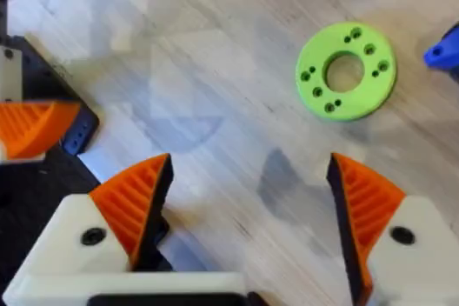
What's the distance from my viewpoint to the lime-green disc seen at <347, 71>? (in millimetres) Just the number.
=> 305
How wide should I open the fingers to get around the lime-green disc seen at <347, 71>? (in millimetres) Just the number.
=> 87
